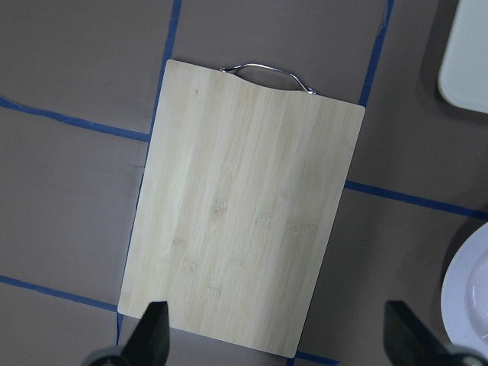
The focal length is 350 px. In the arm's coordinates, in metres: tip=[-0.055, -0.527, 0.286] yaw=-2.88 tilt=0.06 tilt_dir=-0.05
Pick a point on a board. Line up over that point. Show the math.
Board: at (249, 159)
Where the gripper would land: (270, 209)
Error right in the image ~ -0.025 m
Error up in the image ~ 0.062 m
Image right, in the arm's axes = (cos(yaw), sin(yaw)) = (cos(-2.88), sin(-2.88)) = (-0.966, -0.259)
Image up, in the arm's axes = (-sin(yaw), cos(yaw)) = (0.259, -0.966)
Move = error right * image right + error up * image up = -0.025 * (-0.966, -0.259) + 0.062 * (0.259, -0.966) = (0.040, -0.053) m
Target = tip + move = (-0.055, -0.527) + (0.040, -0.053) = (-0.015, -0.580) m
Distance to move = sqrt(0.040**2 + (-0.053)**2) = 0.066 m
Lined up already (within 0.02 m)? 0.066 >= 0.02, so no
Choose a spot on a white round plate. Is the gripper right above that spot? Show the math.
White round plate: at (465, 286)
Where the gripper would land: (270, 209)
Error right in the image ~ 0.229 m
Error up in the image ~ -0.095 m
Image right, in the arm's axes = (cos(yaw), sin(yaw)) = (cos(-2.88), sin(-2.88)) = (-0.966, -0.259)
Image up, in the arm's axes = (-sin(yaw), cos(yaw)) = (0.259, -0.966)
Move = error right * image right + error up * image up = 0.229 * (-0.966, -0.259) + (-0.095) * (0.259, -0.966) = (-0.246, 0.032) m
Target = tip + move = (-0.055, -0.527) + (-0.246, 0.032) = (-0.301, -0.495) m
Distance to move = sqrt((-0.246)**2 + 0.032**2) = 0.248 m
Lined up (within 0.02 m)? 0.248 >= 0.02, so no
